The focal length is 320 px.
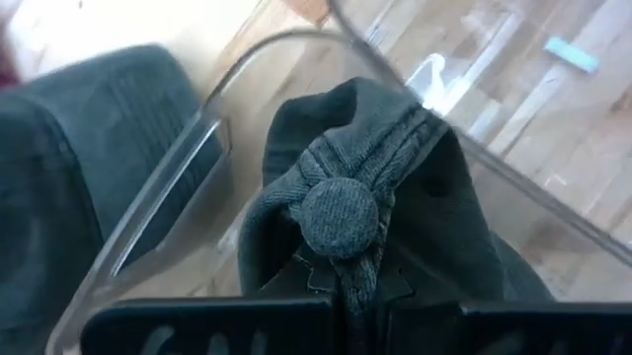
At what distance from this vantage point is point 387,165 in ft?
0.30

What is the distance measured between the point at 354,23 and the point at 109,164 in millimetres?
171

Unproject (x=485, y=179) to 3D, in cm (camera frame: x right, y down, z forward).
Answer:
(10.9, 0.0, 20.7)

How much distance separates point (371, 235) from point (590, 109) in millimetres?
212

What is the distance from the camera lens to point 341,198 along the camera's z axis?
8.0 centimetres

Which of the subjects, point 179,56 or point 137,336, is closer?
point 137,336

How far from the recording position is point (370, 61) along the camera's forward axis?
210 mm

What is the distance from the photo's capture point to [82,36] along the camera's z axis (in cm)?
21.9

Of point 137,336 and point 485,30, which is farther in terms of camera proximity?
point 485,30

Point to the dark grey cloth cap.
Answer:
(396,187)

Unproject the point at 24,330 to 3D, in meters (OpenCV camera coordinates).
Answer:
(-0.162, 0.083, 0.174)

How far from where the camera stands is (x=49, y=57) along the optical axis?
0.22 metres

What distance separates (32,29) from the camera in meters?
0.22

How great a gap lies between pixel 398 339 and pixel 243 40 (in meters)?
0.21

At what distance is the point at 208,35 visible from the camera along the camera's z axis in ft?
0.70

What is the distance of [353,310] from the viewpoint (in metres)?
0.07

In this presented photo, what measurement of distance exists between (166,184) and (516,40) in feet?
0.77

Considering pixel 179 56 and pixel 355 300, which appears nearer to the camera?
pixel 355 300
